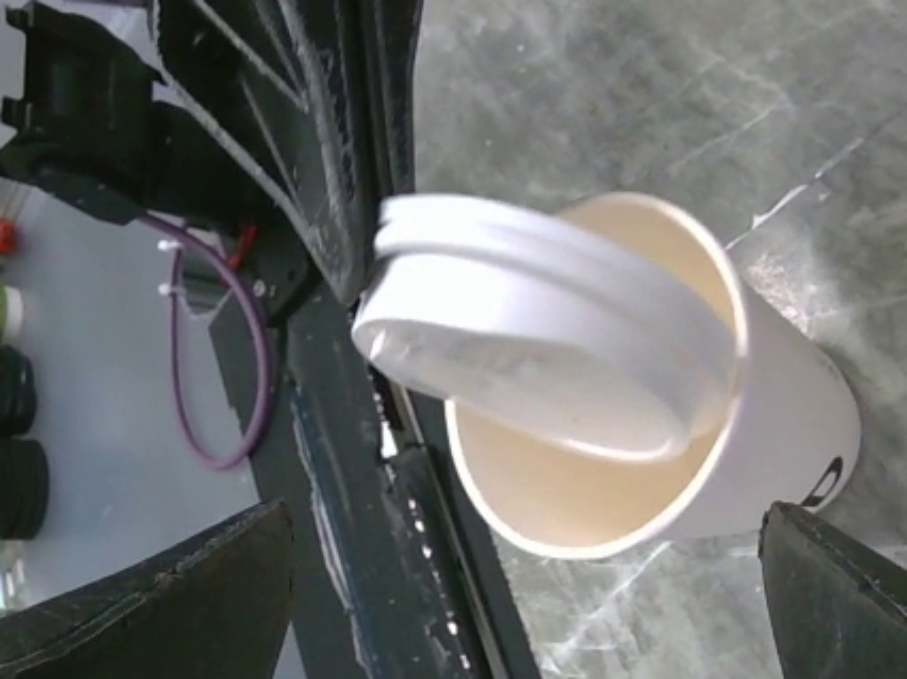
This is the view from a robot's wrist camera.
A grasp on the white lid requires a jaw opening of about 7.4 centimeters.
Between the white lid and the white cup at [786, 441], the one lying at greater depth is the white cup.
